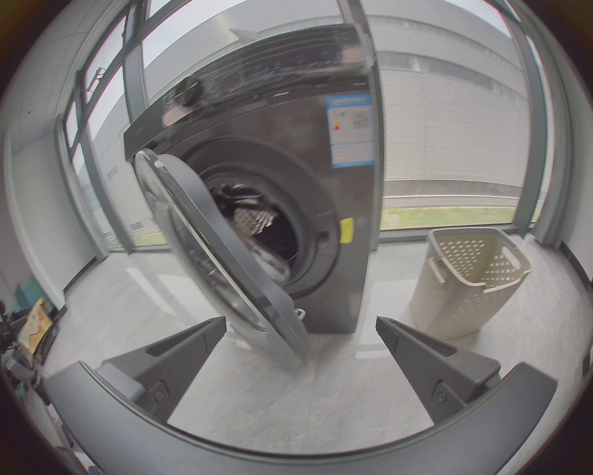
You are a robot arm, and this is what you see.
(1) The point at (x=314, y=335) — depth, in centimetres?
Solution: 58.1 cm
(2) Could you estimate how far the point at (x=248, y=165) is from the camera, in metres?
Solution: 0.268 m
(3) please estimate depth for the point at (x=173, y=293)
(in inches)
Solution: 35.5 in
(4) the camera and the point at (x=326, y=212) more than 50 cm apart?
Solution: No
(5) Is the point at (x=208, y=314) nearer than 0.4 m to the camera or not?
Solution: No
